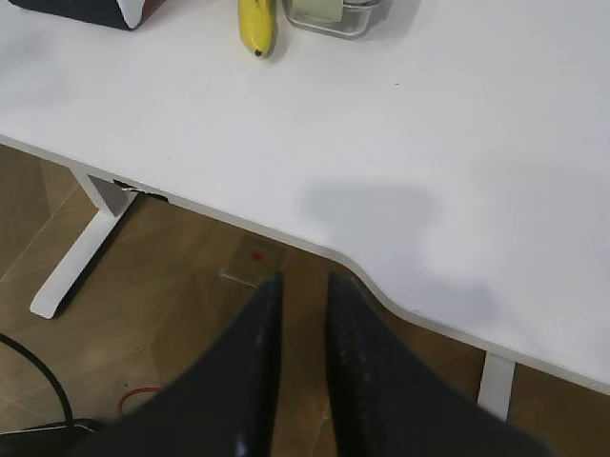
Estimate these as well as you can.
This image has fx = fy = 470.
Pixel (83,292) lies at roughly 45.7 inches from the camera.
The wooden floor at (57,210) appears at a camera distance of 50.4 inches.
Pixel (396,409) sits 2.6 inches from the camera.
